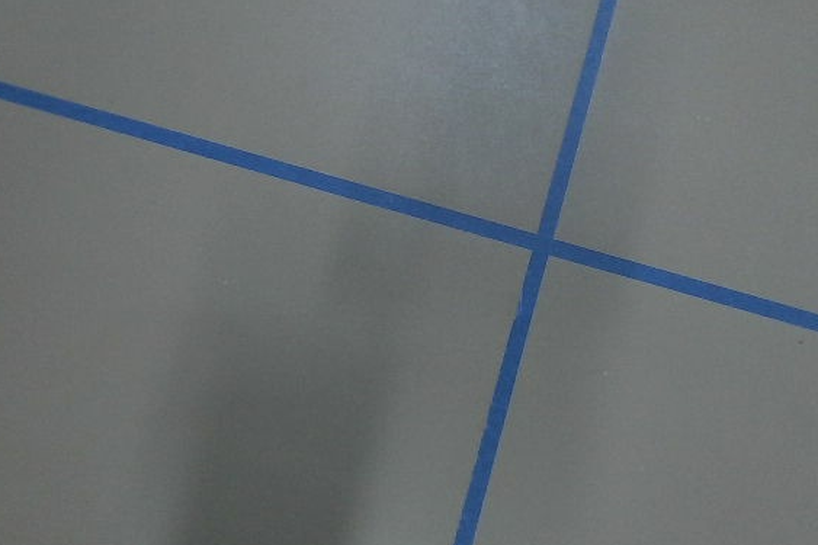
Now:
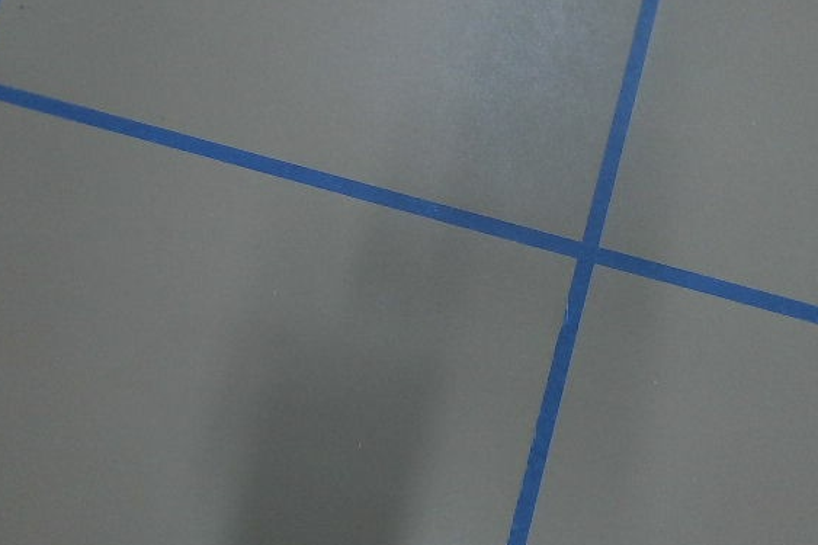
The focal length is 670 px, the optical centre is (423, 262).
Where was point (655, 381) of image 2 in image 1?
[606, 372]
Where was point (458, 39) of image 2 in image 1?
[417, 29]
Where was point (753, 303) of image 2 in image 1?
[702, 296]
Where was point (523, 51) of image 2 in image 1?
[482, 42]
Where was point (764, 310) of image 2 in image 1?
[713, 303]
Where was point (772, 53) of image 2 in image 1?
[726, 50]
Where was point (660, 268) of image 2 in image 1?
[613, 261]
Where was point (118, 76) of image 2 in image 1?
[68, 57]
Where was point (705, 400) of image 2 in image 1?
[654, 391]
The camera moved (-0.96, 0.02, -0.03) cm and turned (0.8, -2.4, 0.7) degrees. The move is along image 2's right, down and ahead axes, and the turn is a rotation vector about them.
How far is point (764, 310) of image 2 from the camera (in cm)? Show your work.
Same point in image 1: (713, 303)
Lens distortion: small
With the camera's turn undone = (713, 303) rotated by (-0.8, 2.4, -0.7) degrees = (748, 309)
Disparity in x = 748 − 764 = -16 px
Pixels from centre = 748 − 423 = 325 px
Depth = (focal length × move right − pixels from centre × move ahead) / disparity = (670 × (-0.96) − 325 × (-0.03)) / (-16) = (-643.2 − (-9.75)) / (-16) = -633.45 / (-16) = 39.6 cm
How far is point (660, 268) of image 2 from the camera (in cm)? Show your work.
Same point in image 1: (613, 261)
Lens distortion: small
With the camera's turn undone = (613, 261) rotated by (-0.8, 2.4, -0.7) degrees = (644, 268)
Disparity in x = 644 − 660 = -16 px
Pixels from centre = 644 − 423 = 221 px
Depth = (focal length × move right − pixels from centre × move ahead) / disparity = (670 × (-0.96) − 221 × (-0.03)) / (-16) = (-643.2 − (-6.63)) / (-16) = -636.57 / (-16) = 39.8 cm
